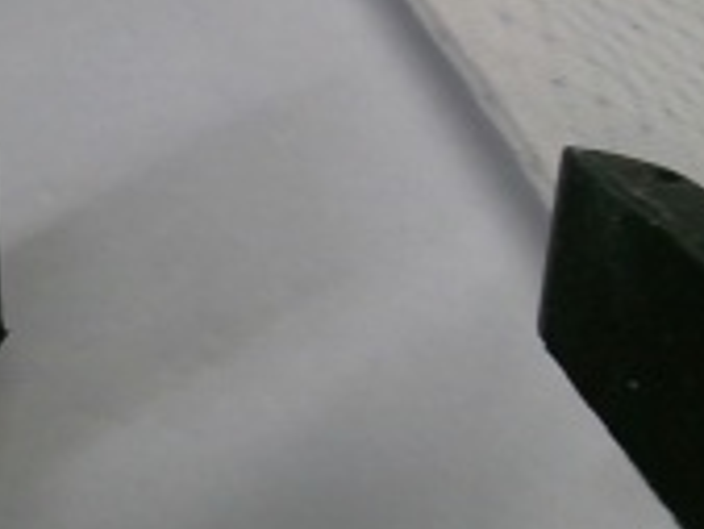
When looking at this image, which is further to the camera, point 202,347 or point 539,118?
point 539,118

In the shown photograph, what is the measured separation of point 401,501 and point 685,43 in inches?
4.31

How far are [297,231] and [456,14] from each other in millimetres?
52

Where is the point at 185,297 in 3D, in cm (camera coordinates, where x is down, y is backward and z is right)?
(0.5, -13.0, -2.4)

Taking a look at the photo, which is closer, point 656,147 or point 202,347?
point 202,347

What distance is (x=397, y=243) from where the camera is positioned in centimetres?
14.8

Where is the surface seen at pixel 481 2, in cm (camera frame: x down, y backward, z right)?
(-4.7, -16.6, 2.3)

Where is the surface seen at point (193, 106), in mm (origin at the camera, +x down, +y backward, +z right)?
(-25, -139, -25)

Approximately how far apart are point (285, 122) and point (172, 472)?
58mm

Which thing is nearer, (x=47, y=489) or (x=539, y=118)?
(x=47, y=489)

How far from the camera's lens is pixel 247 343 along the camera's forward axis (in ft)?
0.435

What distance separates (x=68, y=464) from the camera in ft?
0.383

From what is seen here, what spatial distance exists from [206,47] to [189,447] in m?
0.063

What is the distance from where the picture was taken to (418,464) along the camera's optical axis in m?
0.139

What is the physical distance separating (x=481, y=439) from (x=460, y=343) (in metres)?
0.015

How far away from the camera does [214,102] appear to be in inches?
5.53

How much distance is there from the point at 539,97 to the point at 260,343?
0.069m

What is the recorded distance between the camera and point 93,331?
122mm

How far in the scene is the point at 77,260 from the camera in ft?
0.407

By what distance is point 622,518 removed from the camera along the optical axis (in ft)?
0.500

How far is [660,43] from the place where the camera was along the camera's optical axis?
0.185 meters
